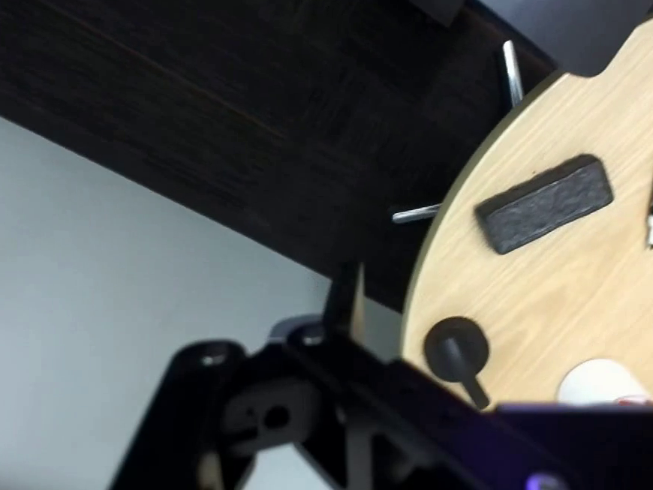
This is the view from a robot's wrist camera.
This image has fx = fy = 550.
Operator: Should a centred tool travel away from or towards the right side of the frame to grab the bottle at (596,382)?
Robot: Towards
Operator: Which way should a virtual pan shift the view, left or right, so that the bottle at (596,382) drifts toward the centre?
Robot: Right
